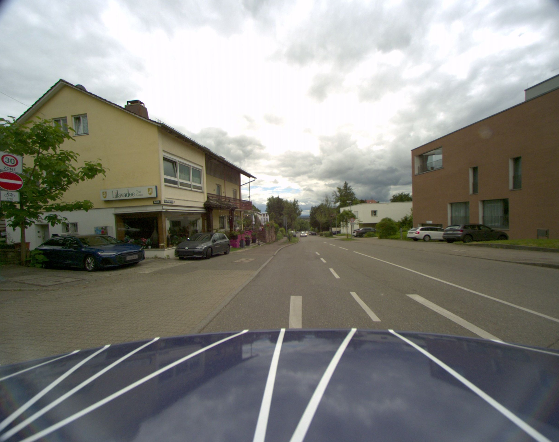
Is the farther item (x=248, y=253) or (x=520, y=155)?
(x=520, y=155)

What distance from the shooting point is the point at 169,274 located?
8057mm

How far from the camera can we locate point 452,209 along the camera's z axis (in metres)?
22.1

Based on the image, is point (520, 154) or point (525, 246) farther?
point (520, 154)

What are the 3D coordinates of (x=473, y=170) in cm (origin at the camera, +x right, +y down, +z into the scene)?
(1866, -481, 1988)

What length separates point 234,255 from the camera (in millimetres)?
14192

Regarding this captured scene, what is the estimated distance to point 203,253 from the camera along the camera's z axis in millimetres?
10995

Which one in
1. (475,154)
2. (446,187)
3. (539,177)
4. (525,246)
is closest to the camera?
(525,246)

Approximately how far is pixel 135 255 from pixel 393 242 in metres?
22.2

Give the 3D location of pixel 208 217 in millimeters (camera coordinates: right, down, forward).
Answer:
(-5230, -264, 15552)

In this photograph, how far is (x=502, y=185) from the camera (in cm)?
1733

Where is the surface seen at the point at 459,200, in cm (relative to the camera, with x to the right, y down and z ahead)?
(1831, -202, 2097)

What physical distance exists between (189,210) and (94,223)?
16.5 feet

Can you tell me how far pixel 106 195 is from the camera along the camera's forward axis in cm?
1172

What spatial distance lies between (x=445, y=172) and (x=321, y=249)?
17.4 m

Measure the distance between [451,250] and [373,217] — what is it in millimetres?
37816

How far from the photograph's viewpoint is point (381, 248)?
16.3m

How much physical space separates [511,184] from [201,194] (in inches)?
969

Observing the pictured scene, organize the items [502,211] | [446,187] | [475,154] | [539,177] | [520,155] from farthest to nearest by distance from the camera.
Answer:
1. [446,187]
2. [475,154]
3. [502,211]
4. [520,155]
5. [539,177]

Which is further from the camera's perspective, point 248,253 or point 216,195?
point 216,195

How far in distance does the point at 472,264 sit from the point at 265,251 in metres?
12.3

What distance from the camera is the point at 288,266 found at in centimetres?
942

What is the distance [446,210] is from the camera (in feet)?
73.8
